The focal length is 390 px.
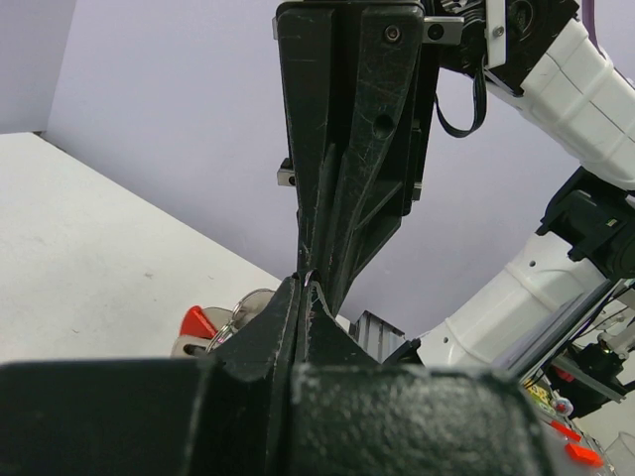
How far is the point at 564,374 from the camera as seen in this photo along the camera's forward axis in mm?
1247

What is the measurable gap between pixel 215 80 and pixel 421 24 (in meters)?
0.62

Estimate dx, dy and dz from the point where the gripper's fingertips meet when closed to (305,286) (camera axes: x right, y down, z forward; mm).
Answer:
(1, -2, -14)

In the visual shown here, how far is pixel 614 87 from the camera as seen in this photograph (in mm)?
277

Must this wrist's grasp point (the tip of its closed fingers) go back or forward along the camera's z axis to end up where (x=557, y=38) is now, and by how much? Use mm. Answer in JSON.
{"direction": "forward", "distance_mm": 89}

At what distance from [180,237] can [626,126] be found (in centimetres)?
61.8

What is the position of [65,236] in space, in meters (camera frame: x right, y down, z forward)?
(-0.349, -0.008, 0.540)

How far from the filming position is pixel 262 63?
2.163 feet

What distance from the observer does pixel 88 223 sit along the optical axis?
23.12 inches

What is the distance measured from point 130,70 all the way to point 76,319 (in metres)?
0.48

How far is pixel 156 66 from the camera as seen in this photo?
2.272 feet

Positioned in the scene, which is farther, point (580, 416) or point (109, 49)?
point (580, 416)

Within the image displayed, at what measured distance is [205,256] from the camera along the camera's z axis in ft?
2.21

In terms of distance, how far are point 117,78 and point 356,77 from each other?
71.7 cm

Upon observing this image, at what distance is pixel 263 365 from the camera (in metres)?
0.07

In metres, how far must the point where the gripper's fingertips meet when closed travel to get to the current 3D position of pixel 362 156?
0.06

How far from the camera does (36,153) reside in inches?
26.45

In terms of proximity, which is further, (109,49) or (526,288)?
(109,49)

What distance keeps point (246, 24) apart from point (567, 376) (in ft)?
4.48

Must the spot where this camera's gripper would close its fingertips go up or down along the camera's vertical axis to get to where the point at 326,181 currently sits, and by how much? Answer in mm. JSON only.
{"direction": "up", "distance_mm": 42}

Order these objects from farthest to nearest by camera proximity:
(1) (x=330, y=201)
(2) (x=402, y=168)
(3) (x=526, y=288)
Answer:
(3) (x=526, y=288)
(2) (x=402, y=168)
(1) (x=330, y=201)

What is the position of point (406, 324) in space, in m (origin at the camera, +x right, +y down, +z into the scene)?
(0.180, 0.163, 0.775)

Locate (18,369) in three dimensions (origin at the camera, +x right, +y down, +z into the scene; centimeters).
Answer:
(-2.6, 1.1, 3.4)

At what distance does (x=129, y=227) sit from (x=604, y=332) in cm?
141.1

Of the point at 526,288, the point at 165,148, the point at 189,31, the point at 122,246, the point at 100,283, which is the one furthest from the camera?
the point at 165,148

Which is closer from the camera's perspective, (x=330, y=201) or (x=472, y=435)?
(x=472, y=435)

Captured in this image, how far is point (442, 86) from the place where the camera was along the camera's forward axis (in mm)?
616
